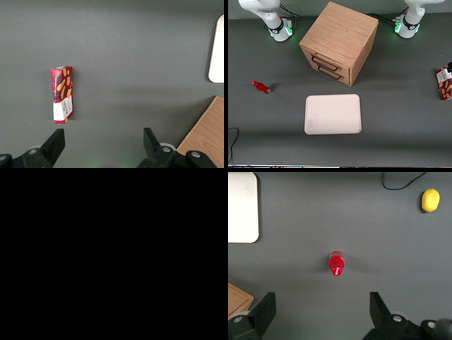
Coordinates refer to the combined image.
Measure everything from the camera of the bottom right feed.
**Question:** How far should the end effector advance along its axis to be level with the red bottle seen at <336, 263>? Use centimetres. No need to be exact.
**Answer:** 32

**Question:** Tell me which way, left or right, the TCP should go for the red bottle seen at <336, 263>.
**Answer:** right

